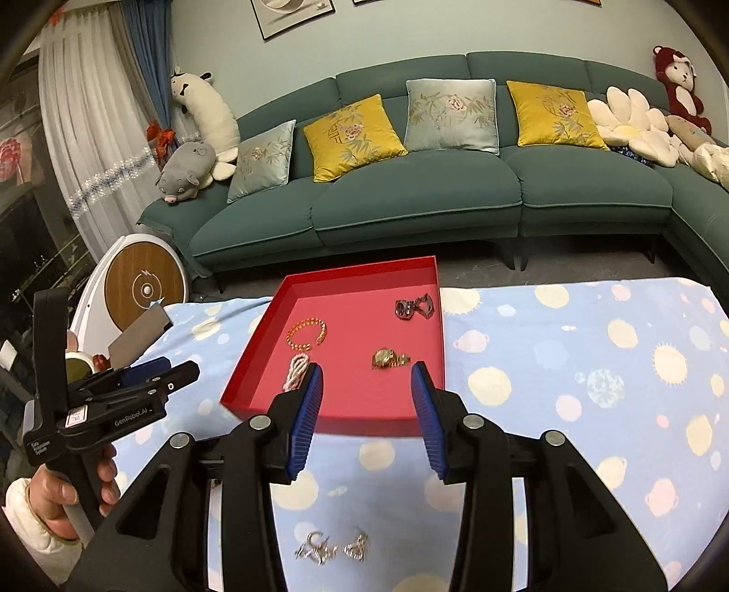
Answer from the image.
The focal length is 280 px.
Operator: Which one is closer to the lens, the surface at 505,217 or the surface at 206,116, in this image? Answer in a sentence.
Robot: The nearer to the camera, of the surface at 505,217 and the surface at 206,116, is the surface at 505,217.
Operator: How far does the camera sit from the surface at 390,456, in inches? Answer in a sentence.
Robot: The range from the camera to the surface at 390,456 is 9.1 in.
Operator: How far into the scene is the surface at 383,357, counting from the camera, in inches? Answer in a sentence.
Robot: The surface at 383,357 sits 12.3 in from the camera.
